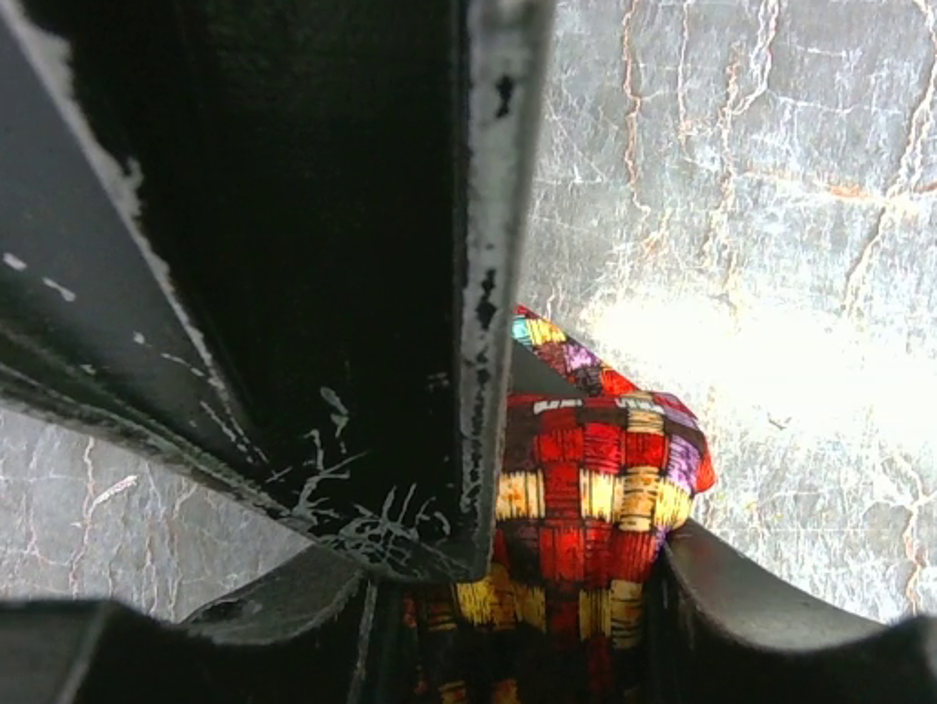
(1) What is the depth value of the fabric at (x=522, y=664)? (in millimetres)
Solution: Looks like 102 mm.
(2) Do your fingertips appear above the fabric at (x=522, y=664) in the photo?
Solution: Yes.
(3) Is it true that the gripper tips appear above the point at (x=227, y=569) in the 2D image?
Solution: Yes.
